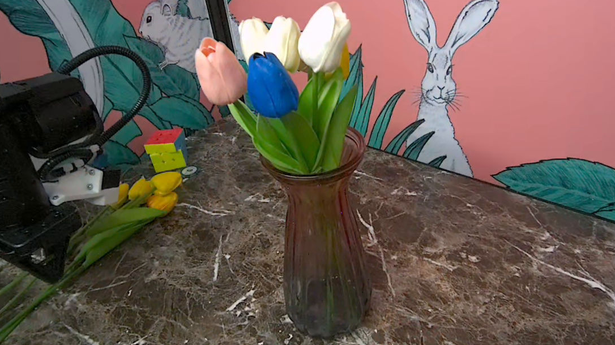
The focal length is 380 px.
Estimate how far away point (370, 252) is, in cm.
54.5
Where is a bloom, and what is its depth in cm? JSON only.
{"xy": [221, 74], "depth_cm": 27.2}
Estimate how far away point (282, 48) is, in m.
0.290
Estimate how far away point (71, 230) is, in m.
0.428
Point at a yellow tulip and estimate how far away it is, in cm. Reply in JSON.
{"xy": [160, 201], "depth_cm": 61.2}
